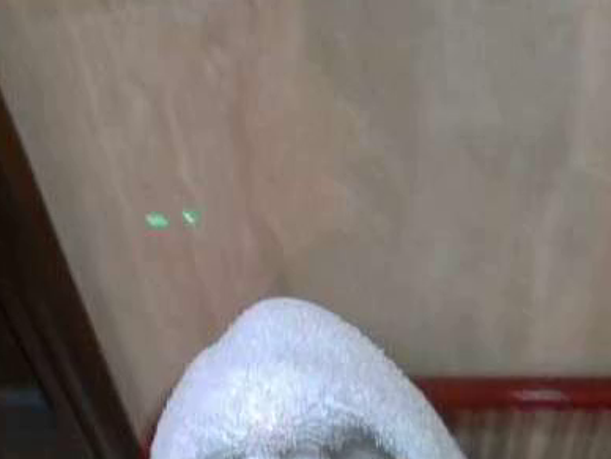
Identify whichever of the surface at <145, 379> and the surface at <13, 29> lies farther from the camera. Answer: surface at <145, 379>
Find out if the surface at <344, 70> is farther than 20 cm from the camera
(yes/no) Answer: yes
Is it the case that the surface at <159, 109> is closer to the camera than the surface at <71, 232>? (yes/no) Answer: yes
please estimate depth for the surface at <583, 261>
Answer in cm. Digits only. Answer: 31.2
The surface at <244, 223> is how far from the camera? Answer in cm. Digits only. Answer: 32.6
